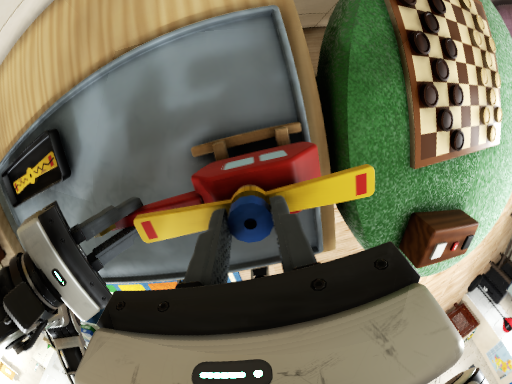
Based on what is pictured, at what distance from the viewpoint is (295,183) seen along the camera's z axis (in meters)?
0.157

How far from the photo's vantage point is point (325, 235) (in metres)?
0.304

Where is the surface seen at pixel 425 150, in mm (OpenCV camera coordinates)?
(228, -56, 211)

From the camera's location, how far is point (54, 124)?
0.674 feet

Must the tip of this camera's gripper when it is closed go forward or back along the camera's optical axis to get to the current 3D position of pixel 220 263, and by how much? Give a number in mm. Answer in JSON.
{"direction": "back", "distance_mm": 48}

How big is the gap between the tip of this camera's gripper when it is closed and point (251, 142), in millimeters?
107

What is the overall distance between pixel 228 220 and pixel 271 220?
2.9 centimetres

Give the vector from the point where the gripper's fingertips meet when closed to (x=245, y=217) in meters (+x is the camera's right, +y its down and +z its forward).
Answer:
(-0.003, 0.001, -0.015)

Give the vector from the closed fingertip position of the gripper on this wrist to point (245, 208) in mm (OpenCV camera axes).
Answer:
(-3, -6, -17)

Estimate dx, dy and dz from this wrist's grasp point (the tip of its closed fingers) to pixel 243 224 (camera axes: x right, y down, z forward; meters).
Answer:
(-0.004, 0.006, -0.013)

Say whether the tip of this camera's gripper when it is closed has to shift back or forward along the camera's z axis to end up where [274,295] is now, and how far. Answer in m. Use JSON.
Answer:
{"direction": "back", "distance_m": 0.097}

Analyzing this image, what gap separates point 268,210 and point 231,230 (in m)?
0.029

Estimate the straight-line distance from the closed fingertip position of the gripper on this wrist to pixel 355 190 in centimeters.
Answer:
8.6

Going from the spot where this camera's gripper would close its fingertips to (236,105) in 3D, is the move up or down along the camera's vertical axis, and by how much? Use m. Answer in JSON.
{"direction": "up", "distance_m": 0.114}

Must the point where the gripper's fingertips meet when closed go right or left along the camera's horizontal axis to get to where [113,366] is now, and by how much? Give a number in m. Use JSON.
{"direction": "left", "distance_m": 0.037}

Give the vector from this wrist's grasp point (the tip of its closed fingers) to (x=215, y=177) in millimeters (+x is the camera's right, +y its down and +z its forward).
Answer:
(-29, -28, 17)

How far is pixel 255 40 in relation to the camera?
0.191m

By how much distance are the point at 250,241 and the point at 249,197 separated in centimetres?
3.2

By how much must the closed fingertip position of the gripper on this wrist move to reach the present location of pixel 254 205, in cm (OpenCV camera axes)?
(0.3, -0.8, -1.8)

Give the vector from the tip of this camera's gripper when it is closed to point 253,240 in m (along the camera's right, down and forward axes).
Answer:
(0.002, 0.018, -0.007)
